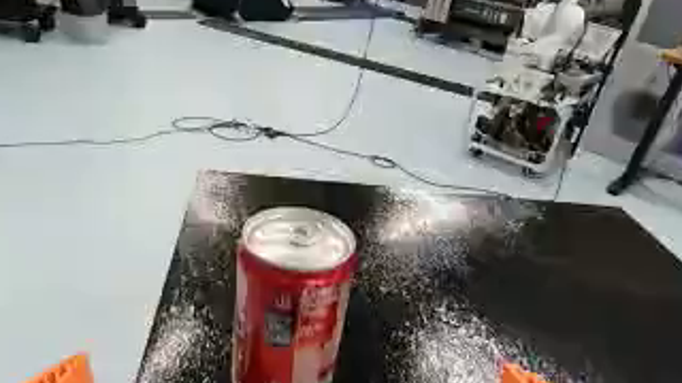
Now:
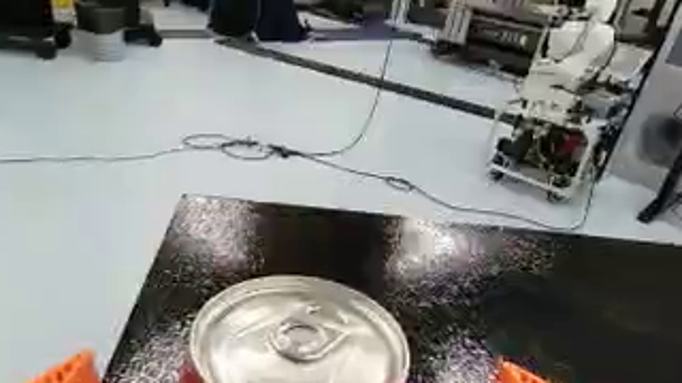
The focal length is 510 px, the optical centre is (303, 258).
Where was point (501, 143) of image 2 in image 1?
[480, 121]
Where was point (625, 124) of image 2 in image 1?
[597, 101]
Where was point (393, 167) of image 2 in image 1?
[377, 146]
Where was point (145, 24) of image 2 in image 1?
[129, 5]
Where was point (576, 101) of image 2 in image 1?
[549, 79]
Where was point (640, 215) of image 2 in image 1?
[610, 189]
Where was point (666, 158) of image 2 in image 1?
[634, 133]
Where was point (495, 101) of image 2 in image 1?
[474, 79]
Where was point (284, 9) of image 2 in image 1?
out of view
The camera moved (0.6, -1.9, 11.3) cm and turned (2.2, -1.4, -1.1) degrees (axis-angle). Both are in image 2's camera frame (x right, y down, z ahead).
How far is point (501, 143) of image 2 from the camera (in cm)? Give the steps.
In image 1: (480, 121)
Lens distortion: small
Without the rotation = (480, 121) rotated by (-2.2, 1.4, 1.1) degrees = (495, 144)
Shift in x = 495 − 501 = -6 px, too small to triangulate
Depth ≈ 280.8 cm
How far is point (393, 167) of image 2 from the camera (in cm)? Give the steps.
In image 1: (377, 146)
Lens distortion: small
Without the rotation = (377, 146) rotated by (-2.2, 1.4, 1.1) degrees = (391, 168)
Shift in x = 391 − 393 = -2 px, too small to triangulate
Depth ≈ 276.6 cm
